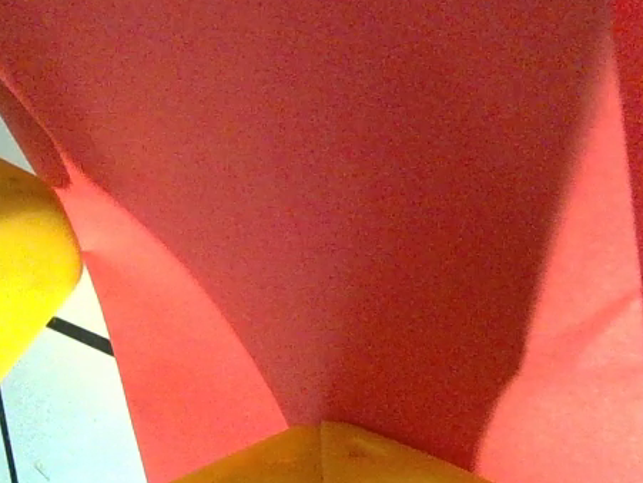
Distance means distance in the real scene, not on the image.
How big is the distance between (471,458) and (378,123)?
4.7cm

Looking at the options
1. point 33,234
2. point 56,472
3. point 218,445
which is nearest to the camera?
point 33,234

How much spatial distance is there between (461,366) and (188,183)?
0.163 feet

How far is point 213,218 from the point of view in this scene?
90 mm

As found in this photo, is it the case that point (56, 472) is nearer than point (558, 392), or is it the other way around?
point (558, 392)

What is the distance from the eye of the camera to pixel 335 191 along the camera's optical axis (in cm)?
7.4

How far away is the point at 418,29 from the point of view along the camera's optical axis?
0.062 meters

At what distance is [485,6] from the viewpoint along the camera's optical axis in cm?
5.8

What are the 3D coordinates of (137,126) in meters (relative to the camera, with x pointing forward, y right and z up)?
(0.092, -0.030, 0.019)

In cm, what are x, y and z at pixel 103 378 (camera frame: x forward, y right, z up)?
(12.4, -4.9, -3.1)

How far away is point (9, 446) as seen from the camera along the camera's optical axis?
0.527 ft

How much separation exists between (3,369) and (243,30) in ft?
0.191

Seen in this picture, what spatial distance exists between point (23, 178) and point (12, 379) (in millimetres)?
89

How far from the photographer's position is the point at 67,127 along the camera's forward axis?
0.330ft

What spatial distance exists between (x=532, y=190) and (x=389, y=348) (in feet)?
0.096

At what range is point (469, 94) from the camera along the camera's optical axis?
0.062 metres

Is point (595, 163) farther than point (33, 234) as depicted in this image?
No

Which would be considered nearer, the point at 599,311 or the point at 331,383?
the point at 599,311

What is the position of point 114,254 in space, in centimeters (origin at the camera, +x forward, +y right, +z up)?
(10.6, -3.9, -0.2)

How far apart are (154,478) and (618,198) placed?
10.9cm

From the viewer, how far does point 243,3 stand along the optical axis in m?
0.074

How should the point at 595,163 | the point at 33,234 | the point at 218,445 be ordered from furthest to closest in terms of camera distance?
the point at 218,445
the point at 33,234
the point at 595,163

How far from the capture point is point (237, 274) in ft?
0.296
